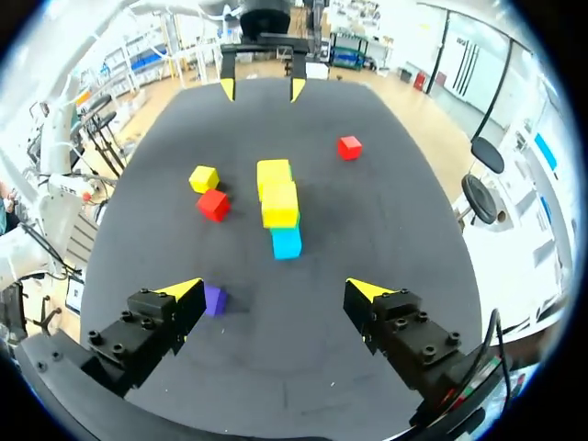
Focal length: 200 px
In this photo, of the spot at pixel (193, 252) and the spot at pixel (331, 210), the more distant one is the spot at pixel (331, 210).
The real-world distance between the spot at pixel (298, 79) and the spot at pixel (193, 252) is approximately 28.3cm.
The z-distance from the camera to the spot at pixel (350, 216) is 26.1cm.
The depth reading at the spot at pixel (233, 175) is 30.0cm.
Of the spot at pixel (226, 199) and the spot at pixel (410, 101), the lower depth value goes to the spot at pixel (226, 199).
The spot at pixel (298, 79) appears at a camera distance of 23.4cm.
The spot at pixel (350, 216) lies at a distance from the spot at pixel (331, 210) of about 2.9cm.
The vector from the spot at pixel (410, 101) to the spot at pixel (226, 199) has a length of 348.5cm.
